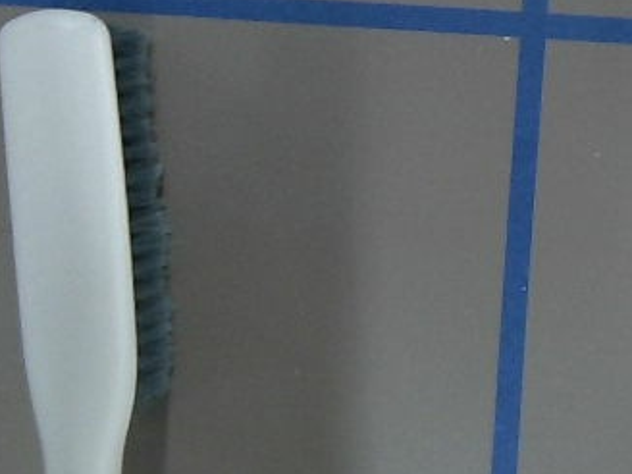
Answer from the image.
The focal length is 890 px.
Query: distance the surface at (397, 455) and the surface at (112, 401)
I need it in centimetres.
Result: 11.0 cm
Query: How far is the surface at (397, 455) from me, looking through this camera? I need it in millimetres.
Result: 349 mm
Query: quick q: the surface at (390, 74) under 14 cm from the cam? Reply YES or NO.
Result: NO
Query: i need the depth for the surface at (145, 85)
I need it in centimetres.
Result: 35.3 cm
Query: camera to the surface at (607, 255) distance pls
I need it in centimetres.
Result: 33.3 cm
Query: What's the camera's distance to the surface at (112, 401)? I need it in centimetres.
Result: 31.3 cm
